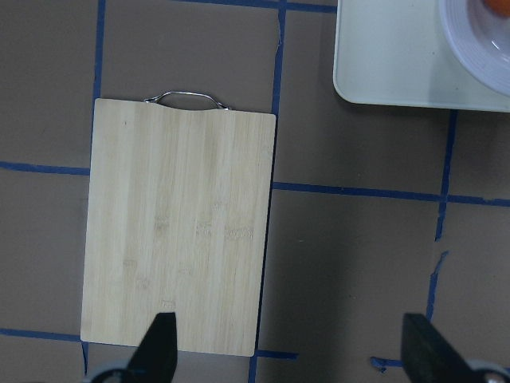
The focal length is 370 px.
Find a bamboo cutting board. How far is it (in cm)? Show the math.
Position in the image: (181, 177)
Opposite edges: (87, 219), (264, 235)
Size in pixels = √((264 − 87)² + (235 − 219)²) = 178 px
Actual size ≈ 24.2 cm
Depth = focal length × actual size ÷ size in pixels = 370 × 24.2 ÷ 178 = 50.3 cm
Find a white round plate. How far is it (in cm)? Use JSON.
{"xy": [476, 33], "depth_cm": 47.1}
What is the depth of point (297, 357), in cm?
52.2
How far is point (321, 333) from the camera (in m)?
0.519
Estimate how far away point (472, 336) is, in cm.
51.5
